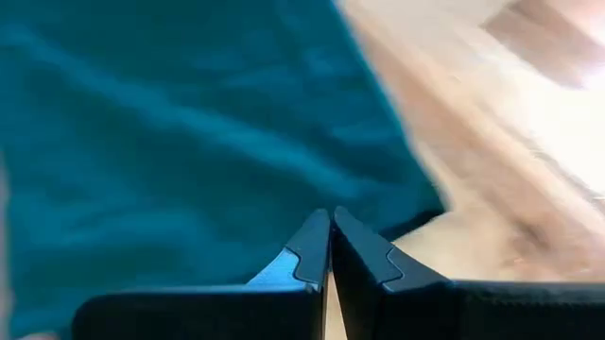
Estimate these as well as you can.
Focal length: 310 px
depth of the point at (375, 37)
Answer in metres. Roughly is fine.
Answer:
0.20 metres
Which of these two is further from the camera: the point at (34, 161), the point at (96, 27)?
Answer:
The point at (96, 27)
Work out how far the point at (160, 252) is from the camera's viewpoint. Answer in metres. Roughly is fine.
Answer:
0.15 metres
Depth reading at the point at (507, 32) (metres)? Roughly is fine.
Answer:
0.20 metres
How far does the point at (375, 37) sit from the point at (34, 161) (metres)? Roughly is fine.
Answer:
0.22 metres
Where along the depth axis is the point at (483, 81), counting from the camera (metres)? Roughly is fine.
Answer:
0.19 metres
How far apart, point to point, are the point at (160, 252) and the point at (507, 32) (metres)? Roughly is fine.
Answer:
0.24 metres
